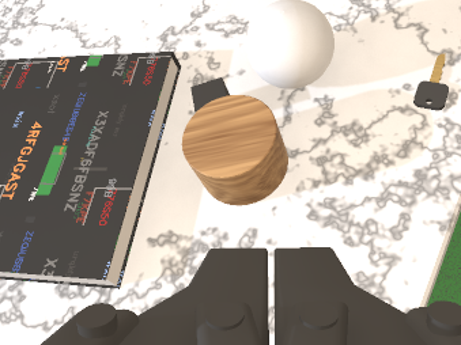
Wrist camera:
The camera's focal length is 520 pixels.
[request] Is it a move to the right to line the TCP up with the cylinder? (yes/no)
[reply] no
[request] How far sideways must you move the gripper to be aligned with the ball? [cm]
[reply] For the ball: 1.3 centimetres to the right.
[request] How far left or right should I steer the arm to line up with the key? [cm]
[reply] 10.3 centimetres to the right, approximately.
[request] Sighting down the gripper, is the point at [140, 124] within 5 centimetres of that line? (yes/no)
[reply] no
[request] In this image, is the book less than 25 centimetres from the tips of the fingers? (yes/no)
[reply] no
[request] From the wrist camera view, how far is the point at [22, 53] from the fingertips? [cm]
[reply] I'd put it at 42.1 centimetres.
